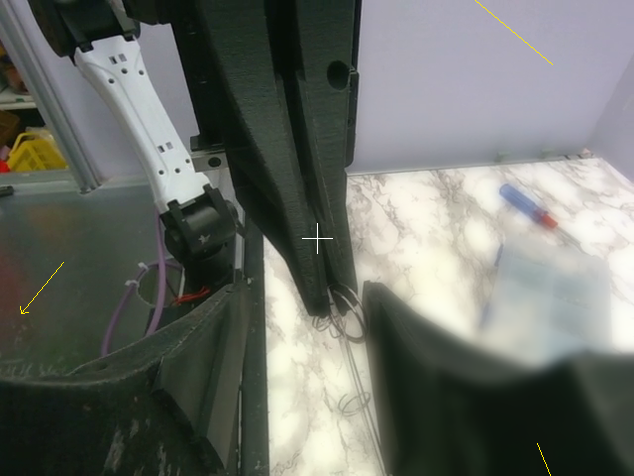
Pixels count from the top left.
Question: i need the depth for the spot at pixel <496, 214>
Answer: ~0.670 meters.

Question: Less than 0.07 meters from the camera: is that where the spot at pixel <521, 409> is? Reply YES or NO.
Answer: YES.

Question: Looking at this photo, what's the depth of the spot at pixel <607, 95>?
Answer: ~0.776 meters.

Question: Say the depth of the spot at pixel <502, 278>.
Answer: ~0.514 meters.

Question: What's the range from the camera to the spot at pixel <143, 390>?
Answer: ~0.060 meters.

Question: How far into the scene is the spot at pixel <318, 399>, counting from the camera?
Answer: ~0.442 meters.

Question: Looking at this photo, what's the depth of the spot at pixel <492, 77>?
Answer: ~0.721 meters.

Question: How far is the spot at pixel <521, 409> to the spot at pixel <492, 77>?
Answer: ~0.815 meters.

